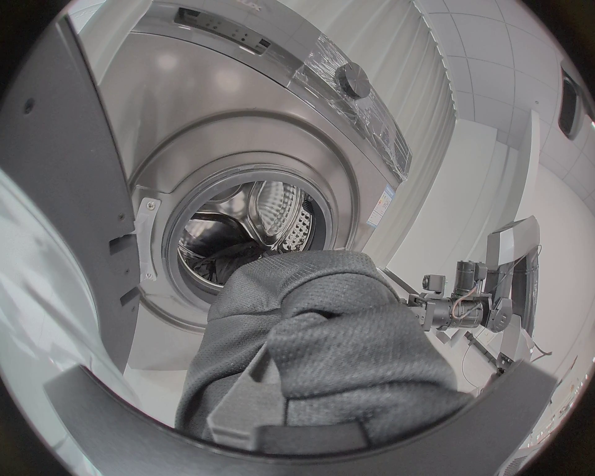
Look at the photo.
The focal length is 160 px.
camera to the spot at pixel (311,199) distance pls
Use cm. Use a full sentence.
The camera is separated from the spot at pixel (311,199) by 29.9 centimetres.
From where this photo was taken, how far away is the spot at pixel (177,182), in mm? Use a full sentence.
Relative to the camera, the spot at pixel (177,182) sits at a depth of 162 millimetres.
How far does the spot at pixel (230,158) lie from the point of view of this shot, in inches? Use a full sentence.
In camera coordinates, the spot at pixel (230,158) has a depth of 7.1 inches.
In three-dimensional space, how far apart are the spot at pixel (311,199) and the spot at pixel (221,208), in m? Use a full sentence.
Between the spot at pixel (311,199) and the spot at pixel (221,208), the distance is 0.324 metres.
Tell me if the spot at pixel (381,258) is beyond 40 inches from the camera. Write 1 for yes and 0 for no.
1
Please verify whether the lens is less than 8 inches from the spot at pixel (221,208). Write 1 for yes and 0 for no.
0
